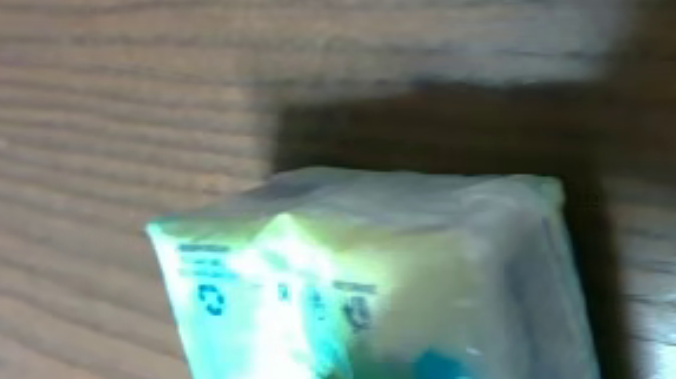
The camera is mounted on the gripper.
The spot at pixel (248, 316) has a depth from the camera of 9.4 cm.
The camera depth at the spot at pixel (243, 177) is 12.4 cm.
By my estimate, the spot at pixel (559, 309) is 8.6 cm from the camera.
The range from the camera to the spot at pixel (672, 5) is 7.6 cm.
The camera sees the spot at pixel (182, 38) at a depth of 12.1 cm.
The camera is separated from the spot at pixel (126, 149) by 13.9 cm.
